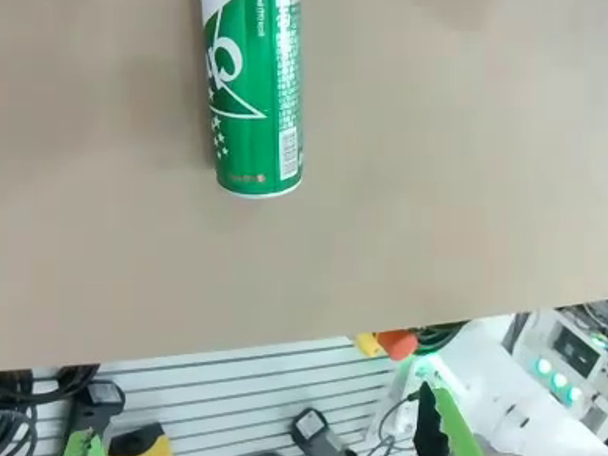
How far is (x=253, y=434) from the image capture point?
0.747m

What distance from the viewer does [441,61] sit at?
0.407 meters

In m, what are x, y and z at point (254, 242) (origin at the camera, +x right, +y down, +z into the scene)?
(-0.035, 0.010, 0.404)

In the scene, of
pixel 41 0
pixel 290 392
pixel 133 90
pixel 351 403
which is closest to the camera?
pixel 41 0

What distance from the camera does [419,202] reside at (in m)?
0.470

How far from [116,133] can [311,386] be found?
525mm

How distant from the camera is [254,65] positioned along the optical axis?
11.04 inches

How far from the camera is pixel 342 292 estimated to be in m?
0.478

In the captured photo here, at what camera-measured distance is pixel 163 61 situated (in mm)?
306

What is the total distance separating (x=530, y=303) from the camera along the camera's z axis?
66.5cm

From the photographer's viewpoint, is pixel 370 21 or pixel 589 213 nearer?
pixel 370 21

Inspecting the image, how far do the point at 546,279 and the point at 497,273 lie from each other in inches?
4.58

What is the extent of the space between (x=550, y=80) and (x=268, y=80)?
31.9cm

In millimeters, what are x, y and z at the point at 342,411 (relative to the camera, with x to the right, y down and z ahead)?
(61, 272, 819)

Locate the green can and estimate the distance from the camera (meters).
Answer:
(253, 72), 0.283 meters

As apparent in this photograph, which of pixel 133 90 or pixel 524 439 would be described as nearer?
pixel 133 90

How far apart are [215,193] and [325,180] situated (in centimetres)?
8.4

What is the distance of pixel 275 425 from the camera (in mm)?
756
